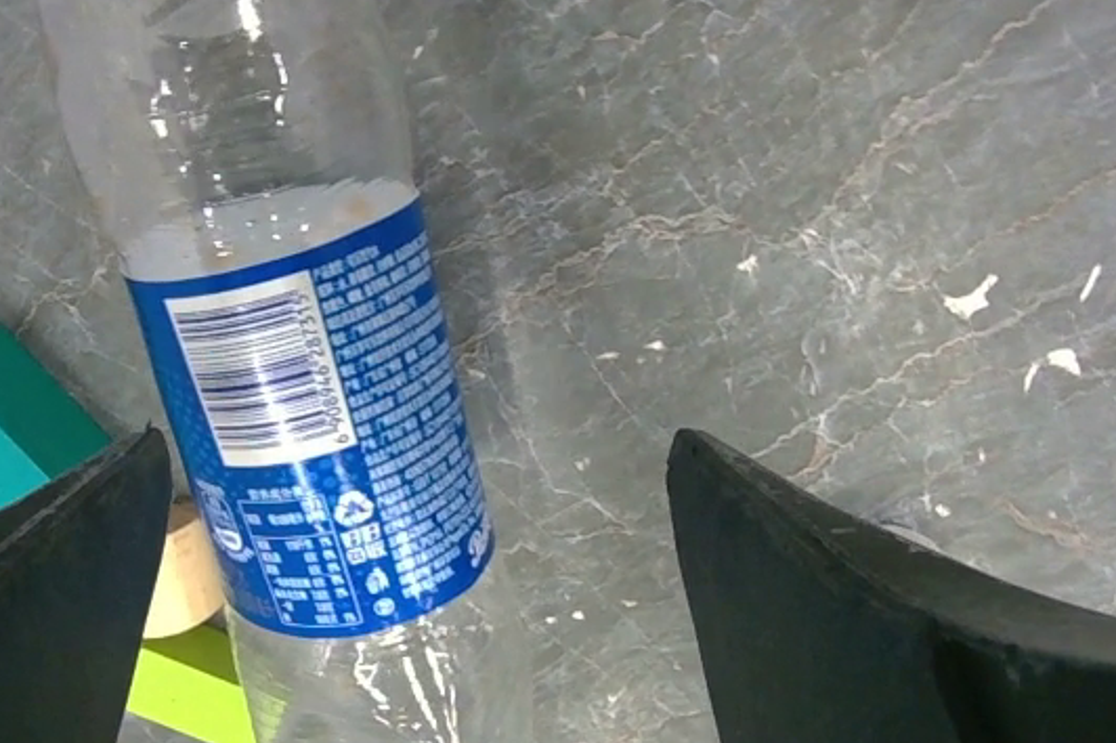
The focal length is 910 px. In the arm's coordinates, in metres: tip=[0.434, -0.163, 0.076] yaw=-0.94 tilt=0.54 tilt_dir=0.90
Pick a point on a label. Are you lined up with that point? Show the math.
Label: at (301, 353)
Where the gripper would land: (434, 404)
Gap right in the picture ≈ -0.020 m
Gap up in the picture ≈ 0.015 m
Picture right, in the arm's axes = (cos(yaw), sin(yaw)) = (cos(-0.94), sin(-0.94)) = (0.590, -0.808)
Picture up, in the arm's axes = (-sin(yaw), cos(yaw)) = (0.808, 0.590)
Move = gap right × picture right + gap up × picture up = -0.020 × (0.590, -0.808) + 0.015 × (0.808, 0.590) = (0.000, 0.025) m
New position = tip + move = (0.434, -0.163) + (0.000, 0.025) = (0.434, -0.138) m
Distance to move = √(0.000² + 0.025²) = 0.025 m
Lined up (within 0.02 m)? 0.025 ≥ 0.02, so no
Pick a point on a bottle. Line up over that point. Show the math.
Bottle: at (215, 30)
Where the gripper would land: (434, 404)
Gap right in the picture ≈ -0.033 m
Gap up in the picture ≈ 0.065 m
Picture right, in the arm's axes = (cos(yaw), sin(yaw)) = (cos(-0.94), sin(-0.94)) = (0.590, -0.808)
Picture up, in the arm's axes = (-sin(yaw), cos(yaw)) = (0.808, 0.590)
Move = gap right × picture right + gap up × picture up = -0.033 × (0.590, -0.808) + 0.065 × (0.808, 0.590) = (0.033, 0.065) m
New position = tip + move = (0.434, -0.163) + (0.033, 0.065) = (0.467, -0.098) m
Distance to move = √(0.033² + 0.065²) = 0.073 m
Lined up before the move (within 0.02 m)? 0.073 ≥ 0.02, so no
